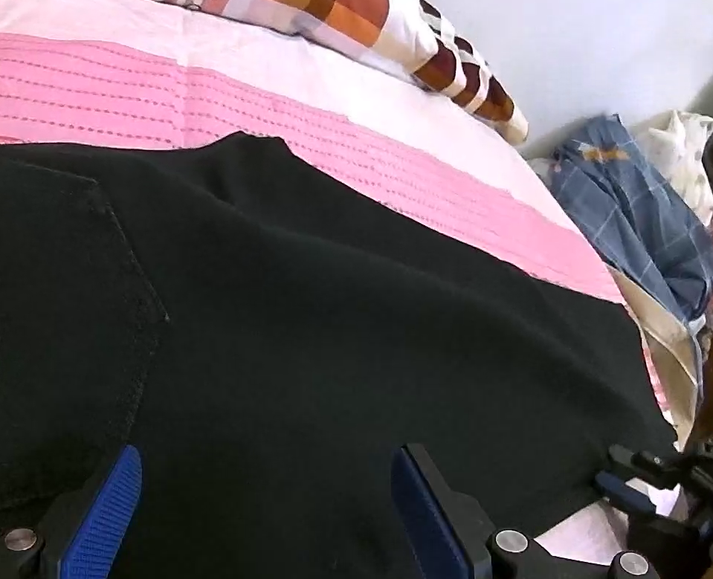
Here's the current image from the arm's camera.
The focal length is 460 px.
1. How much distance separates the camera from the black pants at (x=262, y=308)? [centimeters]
roughly 17.9 cm
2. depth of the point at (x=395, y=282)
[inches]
roughly 9.1 in
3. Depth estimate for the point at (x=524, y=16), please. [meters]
roughly 0.711 m
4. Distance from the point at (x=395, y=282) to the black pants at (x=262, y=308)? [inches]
roughly 3.1 in
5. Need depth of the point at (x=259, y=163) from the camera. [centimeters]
roughly 23.6 cm
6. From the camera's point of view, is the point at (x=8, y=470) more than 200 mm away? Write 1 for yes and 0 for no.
0
